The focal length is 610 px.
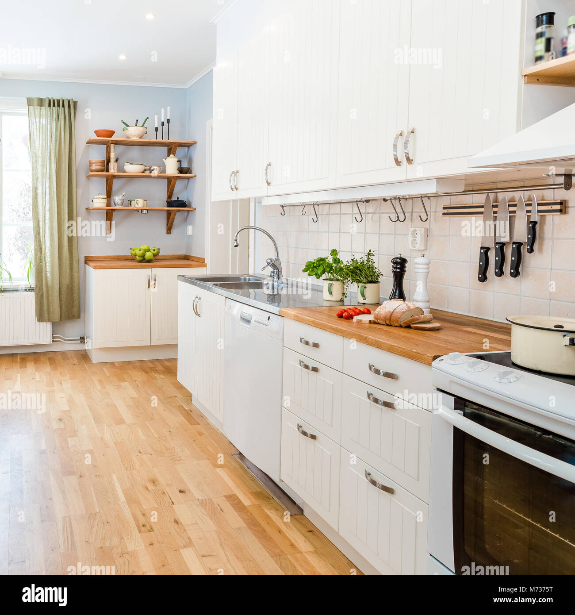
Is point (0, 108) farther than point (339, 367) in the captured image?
Yes

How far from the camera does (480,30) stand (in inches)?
71.2

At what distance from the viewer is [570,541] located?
129 cm

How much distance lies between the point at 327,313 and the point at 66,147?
4137 mm

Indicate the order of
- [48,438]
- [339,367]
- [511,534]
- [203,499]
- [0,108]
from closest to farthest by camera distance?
1. [511,534]
2. [339,367]
3. [203,499]
4. [48,438]
5. [0,108]

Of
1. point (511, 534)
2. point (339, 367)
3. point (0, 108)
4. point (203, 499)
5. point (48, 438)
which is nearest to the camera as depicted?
point (511, 534)

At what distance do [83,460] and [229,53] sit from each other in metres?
2.60

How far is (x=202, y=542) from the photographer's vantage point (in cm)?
237

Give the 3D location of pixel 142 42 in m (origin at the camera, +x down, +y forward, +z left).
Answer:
(-1.95, 4.52, 1.07)

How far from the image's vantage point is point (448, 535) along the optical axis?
5.42 ft

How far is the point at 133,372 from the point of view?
5203mm

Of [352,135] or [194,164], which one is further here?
[194,164]

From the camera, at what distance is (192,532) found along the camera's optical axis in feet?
8.05

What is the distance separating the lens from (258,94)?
3.47 m

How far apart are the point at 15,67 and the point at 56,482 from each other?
3.93 meters

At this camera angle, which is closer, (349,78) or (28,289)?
(349,78)

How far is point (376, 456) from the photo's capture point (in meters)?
1.98

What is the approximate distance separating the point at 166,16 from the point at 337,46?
1769 mm

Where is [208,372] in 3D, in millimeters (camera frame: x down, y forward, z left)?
(392, 3686, 474)

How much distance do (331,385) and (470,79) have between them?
1.13m

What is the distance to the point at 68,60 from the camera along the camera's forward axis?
16.7ft

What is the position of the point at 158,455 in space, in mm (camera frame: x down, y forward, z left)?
(796, 3301, 696)

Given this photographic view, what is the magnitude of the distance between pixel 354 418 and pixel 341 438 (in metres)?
0.13
